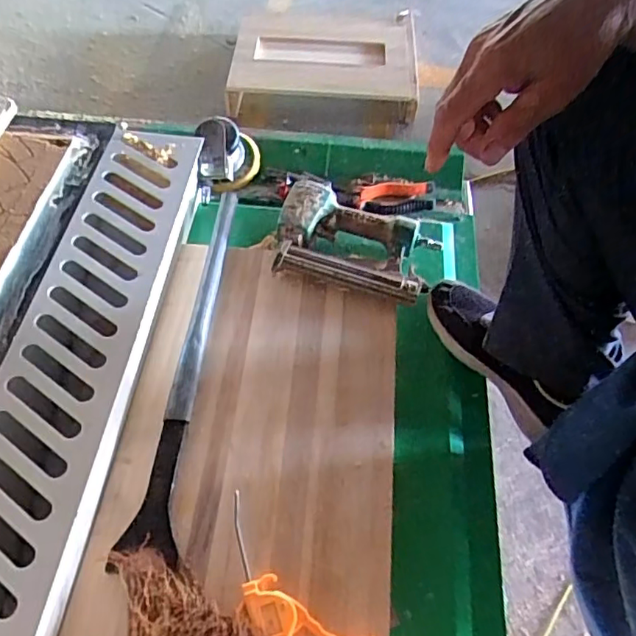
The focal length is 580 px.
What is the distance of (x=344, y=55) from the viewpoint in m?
2.35

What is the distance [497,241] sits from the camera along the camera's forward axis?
1934mm

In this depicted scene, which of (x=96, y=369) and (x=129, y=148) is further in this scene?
(x=129, y=148)

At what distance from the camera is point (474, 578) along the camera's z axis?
634 mm

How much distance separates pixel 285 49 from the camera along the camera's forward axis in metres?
2.30

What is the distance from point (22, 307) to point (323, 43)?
2.10 metres

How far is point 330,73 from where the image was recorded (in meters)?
2.26

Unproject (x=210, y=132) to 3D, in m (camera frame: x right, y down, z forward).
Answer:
(-0.160, -0.278, 0.862)

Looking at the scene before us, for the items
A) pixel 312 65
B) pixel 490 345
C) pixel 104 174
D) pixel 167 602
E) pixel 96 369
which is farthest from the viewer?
pixel 312 65

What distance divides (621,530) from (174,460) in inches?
18.44

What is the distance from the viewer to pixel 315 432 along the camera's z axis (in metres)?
0.67

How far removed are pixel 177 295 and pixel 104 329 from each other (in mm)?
163

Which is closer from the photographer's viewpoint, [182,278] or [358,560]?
[358,560]

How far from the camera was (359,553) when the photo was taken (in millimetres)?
597

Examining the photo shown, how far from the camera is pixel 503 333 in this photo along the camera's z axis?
0.67m

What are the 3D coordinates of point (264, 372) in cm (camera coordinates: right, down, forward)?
(-6.6, 6.7, 71.0)

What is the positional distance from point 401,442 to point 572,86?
1.417 feet

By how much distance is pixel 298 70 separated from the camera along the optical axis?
223.3 centimetres

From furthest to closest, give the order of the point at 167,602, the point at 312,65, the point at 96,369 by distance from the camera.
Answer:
the point at 312,65, the point at 96,369, the point at 167,602

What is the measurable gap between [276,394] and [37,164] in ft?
1.50

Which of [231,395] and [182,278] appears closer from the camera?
[231,395]

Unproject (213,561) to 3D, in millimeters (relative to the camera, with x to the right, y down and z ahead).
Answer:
(-106, 247, 585)

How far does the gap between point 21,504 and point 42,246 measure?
12.50 inches
